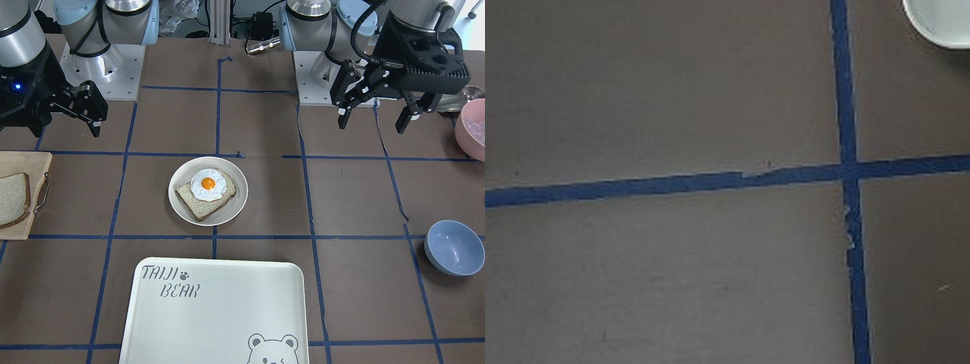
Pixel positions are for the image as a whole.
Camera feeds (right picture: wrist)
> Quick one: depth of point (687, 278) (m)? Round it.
0.53 meters
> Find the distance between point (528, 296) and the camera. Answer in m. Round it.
0.54 meters
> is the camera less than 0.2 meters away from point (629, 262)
no
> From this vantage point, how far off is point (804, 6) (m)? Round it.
0.51 meters
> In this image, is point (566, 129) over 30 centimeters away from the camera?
yes
